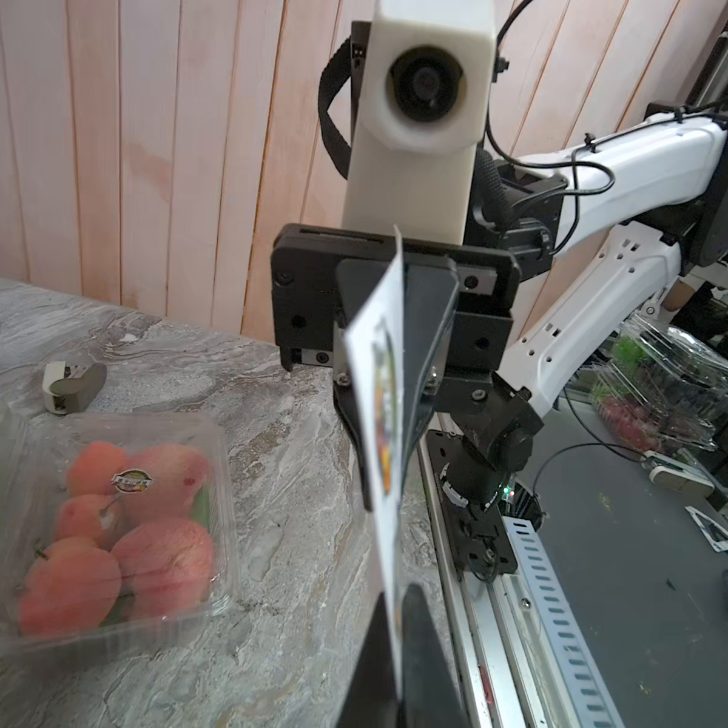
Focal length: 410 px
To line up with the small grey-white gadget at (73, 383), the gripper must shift left.
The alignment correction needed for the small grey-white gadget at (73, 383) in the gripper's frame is 32.1 cm to the left and 10.2 cm down.
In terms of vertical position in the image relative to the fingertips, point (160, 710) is further down.
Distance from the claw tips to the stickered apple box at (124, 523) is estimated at 27.4 cm.
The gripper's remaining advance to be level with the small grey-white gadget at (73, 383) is 29.1 cm.
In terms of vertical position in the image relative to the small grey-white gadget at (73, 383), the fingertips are further down.
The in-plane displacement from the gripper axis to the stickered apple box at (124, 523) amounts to 19.2 cm to the left and 12.8 cm down.
